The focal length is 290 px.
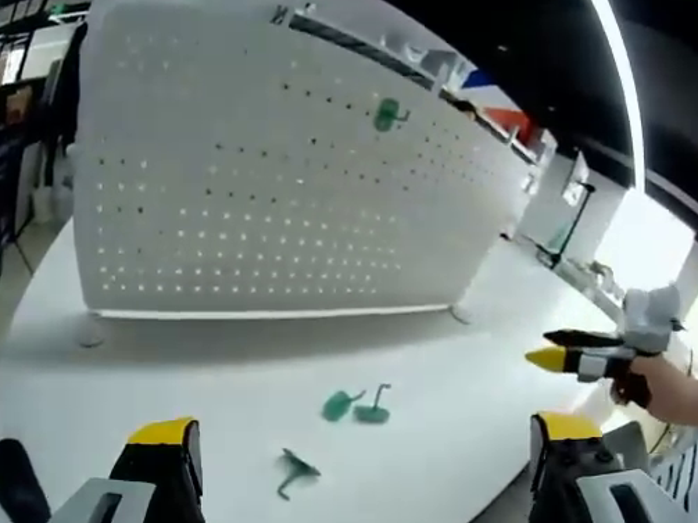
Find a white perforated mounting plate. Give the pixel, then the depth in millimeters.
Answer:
[249, 181], 307 millimeters

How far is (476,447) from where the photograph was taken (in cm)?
31.4

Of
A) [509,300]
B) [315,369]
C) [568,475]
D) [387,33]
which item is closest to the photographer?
[568,475]

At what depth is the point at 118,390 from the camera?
22.3 centimetres

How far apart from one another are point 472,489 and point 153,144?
0.521 meters

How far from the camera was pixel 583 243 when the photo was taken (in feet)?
12.242

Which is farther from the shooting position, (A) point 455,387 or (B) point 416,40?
(B) point 416,40

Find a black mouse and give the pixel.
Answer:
(11, 469)

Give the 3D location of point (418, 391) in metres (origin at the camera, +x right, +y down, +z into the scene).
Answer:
(0.099, 0.186, 0.386)

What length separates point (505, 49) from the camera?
2285mm

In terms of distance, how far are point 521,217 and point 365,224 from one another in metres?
5.022

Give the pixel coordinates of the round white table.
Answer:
(190, 359)

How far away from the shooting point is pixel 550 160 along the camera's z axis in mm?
4122

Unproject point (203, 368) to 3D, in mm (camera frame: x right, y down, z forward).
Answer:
(-174, 123, 302)

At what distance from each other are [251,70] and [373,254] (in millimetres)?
311

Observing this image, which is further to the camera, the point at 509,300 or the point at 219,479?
the point at 509,300

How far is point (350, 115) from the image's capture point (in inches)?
12.38

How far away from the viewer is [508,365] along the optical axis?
0.516m

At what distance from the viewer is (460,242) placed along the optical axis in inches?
21.11

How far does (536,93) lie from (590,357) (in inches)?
164.46
